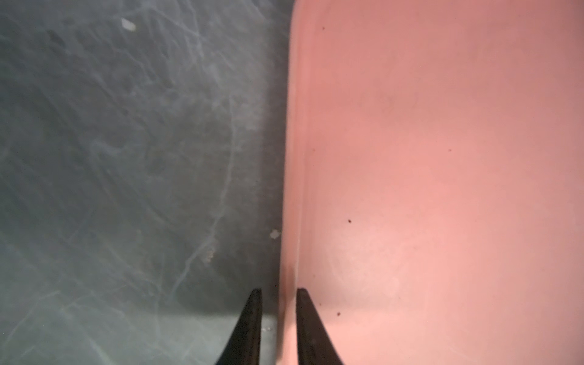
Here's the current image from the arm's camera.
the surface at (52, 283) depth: 10.2 centimetres
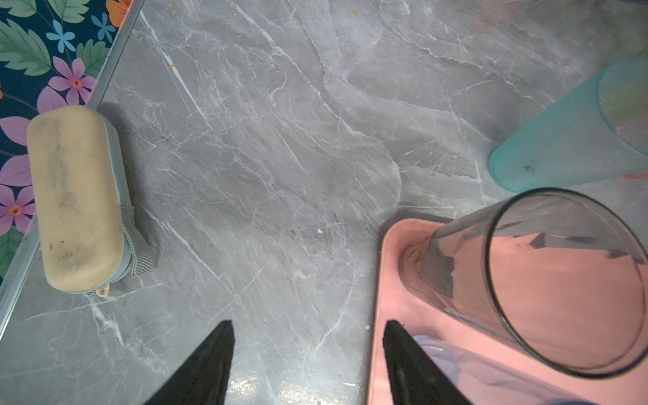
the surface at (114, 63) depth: 29.9 centimetres
